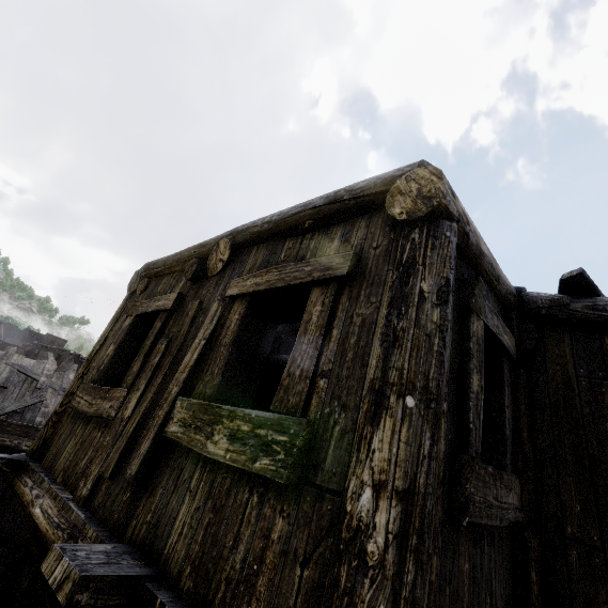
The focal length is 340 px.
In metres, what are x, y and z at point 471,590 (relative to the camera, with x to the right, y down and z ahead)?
(0.89, 1.51, 1.82)

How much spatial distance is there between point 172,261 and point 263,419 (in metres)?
3.26

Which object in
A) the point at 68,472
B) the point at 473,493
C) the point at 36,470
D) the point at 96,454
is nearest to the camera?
the point at 473,493

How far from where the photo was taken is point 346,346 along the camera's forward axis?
1985 millimetres

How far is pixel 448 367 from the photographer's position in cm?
205

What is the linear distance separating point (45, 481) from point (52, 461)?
0.49 meters

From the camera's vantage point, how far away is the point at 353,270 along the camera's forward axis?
7.46 feet

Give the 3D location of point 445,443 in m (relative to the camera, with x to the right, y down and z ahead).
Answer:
(0.76, 0.75, 1.84)

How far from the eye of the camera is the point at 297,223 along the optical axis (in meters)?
3.06

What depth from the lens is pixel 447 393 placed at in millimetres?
1978

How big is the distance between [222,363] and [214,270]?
133 centimetres

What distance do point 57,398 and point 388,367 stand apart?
1671 cm

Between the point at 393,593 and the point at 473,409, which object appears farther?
the point at 473,409

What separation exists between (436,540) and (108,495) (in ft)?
8.08

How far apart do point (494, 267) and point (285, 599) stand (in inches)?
110

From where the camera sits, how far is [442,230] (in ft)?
6.93

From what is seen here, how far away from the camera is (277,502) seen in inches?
69.1

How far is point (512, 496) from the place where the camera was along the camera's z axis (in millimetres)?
2419

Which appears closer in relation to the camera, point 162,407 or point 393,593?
point 393,593

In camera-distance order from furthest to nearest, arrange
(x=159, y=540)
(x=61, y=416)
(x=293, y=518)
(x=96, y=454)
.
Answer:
(x=61, y=416) > (x=96, y=454) > (x=159, y=540) > (x=293, y=518)

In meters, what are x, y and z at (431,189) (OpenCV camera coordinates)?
(0.81, -0.73, 2.12)

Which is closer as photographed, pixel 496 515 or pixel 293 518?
pixel 293 518

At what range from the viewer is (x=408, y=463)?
57.9 inches
